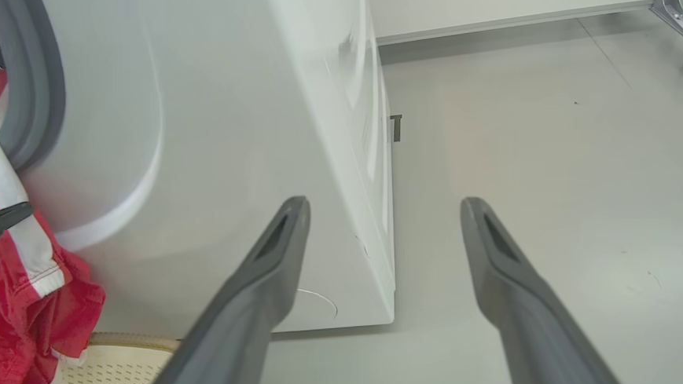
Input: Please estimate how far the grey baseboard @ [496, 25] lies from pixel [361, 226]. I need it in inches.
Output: 25.4 inches
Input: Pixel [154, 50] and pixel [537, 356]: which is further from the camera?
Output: Pixel [154, 50]
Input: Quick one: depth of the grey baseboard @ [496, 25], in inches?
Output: 29.9 inches
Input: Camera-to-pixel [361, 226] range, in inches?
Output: 12.2 inches
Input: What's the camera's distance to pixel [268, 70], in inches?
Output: 8.1 inches
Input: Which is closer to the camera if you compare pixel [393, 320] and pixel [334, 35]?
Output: Pixel [334, 35]
